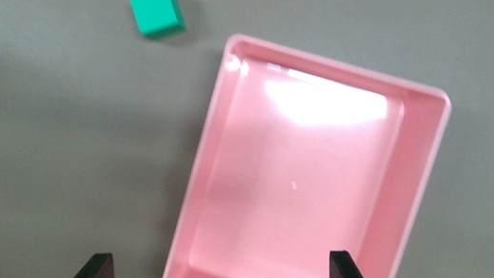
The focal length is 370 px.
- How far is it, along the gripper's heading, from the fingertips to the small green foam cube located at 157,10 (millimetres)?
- 299 millimetres
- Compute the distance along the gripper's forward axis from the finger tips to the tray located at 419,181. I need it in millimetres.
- 222 millimetres
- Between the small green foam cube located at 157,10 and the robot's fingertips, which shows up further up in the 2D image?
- the small green foam cube located at 157,10
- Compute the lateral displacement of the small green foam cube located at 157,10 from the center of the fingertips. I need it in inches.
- left 3.7 inches
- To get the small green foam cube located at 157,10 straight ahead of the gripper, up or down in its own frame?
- up
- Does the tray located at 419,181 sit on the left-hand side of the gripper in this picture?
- nope
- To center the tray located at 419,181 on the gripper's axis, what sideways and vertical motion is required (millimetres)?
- right 198 millimetres; down 27 millimetres
